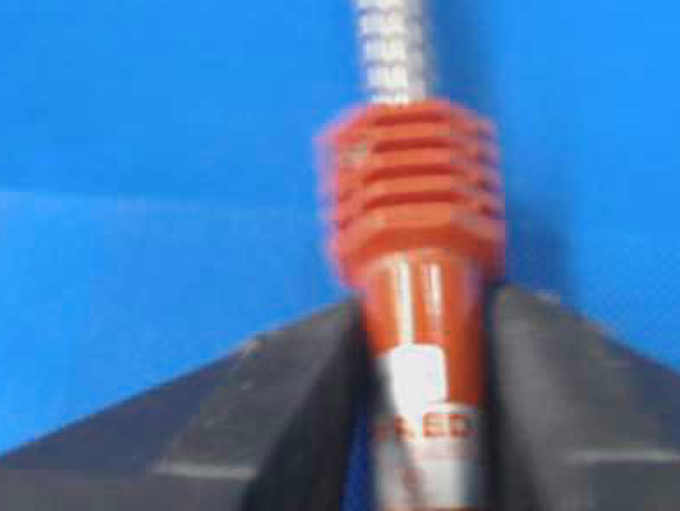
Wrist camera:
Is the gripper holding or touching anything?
Looks like a red-orange ridged object between its jaws
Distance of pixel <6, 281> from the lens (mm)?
156
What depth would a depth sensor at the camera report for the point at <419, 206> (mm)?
147
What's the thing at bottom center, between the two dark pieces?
It's a blurry red-orange tube-like object with a ridged collar and a partly readable white label.
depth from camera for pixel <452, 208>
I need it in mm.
146
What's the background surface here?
Plain bright blue surface
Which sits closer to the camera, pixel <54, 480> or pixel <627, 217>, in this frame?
pixel <54, 480>
